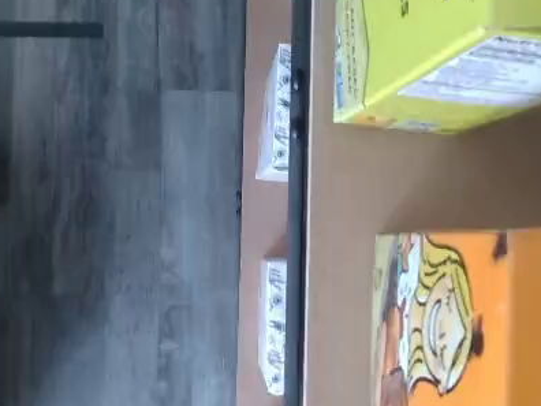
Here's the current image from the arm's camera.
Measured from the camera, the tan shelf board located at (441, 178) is 314 mm away.
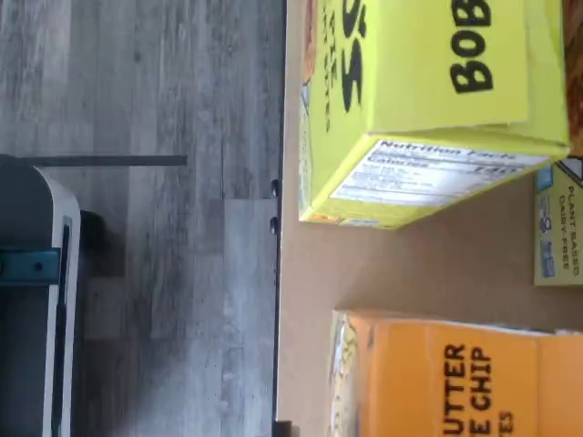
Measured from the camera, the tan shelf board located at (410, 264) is 268 mm away.
